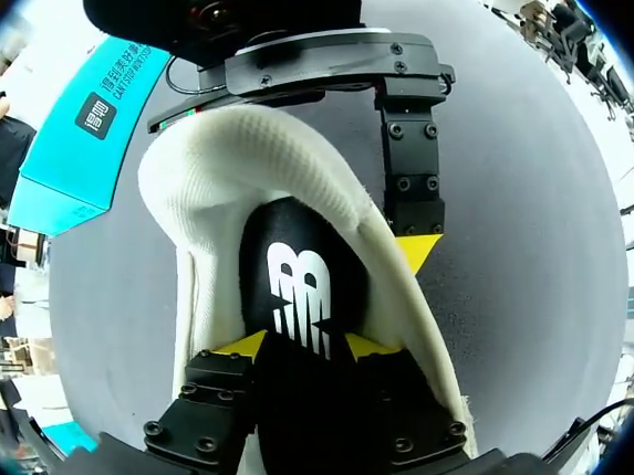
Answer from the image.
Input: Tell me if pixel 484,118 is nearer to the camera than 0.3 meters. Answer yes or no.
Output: yes
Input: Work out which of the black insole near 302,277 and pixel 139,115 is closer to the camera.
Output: the black insole near 302,277
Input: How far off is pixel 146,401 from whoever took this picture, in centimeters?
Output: 14.4 centimeters
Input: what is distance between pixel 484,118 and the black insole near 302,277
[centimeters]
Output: 20.4 centimeters
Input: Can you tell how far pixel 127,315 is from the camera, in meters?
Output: 0.167 meters
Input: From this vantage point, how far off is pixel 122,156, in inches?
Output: 8.5 inches
